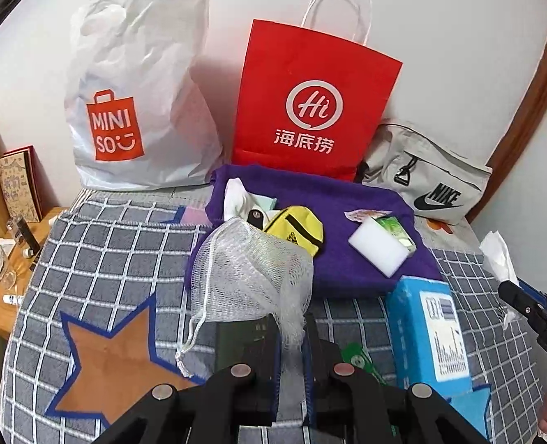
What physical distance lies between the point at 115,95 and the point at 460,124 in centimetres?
70.8

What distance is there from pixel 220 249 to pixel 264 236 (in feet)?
0.088

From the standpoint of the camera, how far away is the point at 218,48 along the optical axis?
14.51 inches

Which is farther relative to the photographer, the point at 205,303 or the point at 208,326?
the point at 208,326

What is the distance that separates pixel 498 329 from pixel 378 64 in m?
0.506

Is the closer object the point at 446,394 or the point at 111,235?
the point at 446,394

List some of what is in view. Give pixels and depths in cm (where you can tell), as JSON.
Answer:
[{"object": "purple towel", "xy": [347, 234]}, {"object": "white foam sponge block", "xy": [380, 245], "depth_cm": 32.9}, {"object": "white mesh net bag", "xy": [252, 271]}, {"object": "grey checked bedspread", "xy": [100, 267], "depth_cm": 26.4}, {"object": "red paper carrier bag", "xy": [314, 99], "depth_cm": 34.5}, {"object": "yellow zip pouch", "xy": [298, 228], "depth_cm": 33.0}]

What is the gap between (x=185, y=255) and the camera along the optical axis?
0.299 metres

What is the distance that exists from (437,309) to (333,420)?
26.9 cm

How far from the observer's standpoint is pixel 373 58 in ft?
0.965

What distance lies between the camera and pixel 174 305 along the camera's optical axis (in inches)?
9.84

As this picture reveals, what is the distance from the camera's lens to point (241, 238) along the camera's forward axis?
14.4cm

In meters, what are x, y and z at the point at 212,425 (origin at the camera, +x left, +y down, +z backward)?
(0.016, 0.049, -0.046)

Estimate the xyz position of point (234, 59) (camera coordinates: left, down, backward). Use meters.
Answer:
(0.074, -0.296, -0.384)

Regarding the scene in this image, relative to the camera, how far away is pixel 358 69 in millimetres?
307

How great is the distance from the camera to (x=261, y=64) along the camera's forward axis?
309 mm

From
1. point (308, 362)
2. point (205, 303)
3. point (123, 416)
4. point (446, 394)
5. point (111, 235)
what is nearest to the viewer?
point (123, 416)

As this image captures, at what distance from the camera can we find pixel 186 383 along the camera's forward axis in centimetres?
19.6
